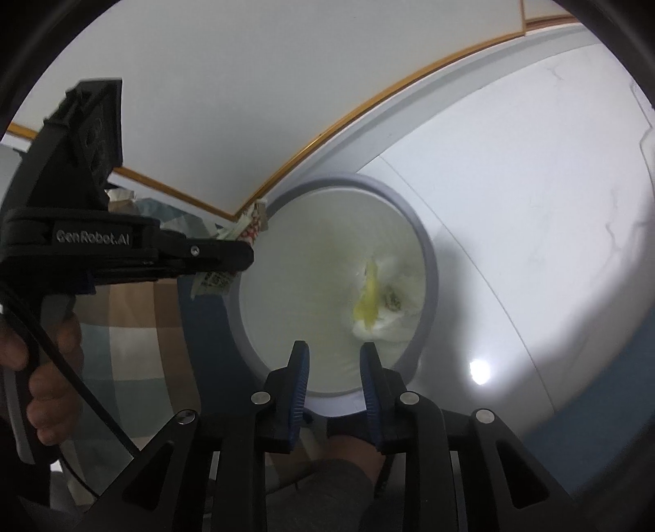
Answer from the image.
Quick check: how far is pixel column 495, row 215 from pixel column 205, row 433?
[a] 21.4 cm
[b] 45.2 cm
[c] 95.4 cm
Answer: b
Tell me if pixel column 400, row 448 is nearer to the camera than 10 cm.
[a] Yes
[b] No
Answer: a
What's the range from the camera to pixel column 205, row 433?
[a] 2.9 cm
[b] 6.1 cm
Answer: b
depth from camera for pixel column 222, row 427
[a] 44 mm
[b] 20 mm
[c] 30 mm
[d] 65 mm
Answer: d
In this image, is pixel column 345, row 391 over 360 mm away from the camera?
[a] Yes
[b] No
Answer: b
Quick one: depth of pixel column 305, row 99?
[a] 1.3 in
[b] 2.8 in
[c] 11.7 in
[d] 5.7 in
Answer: c
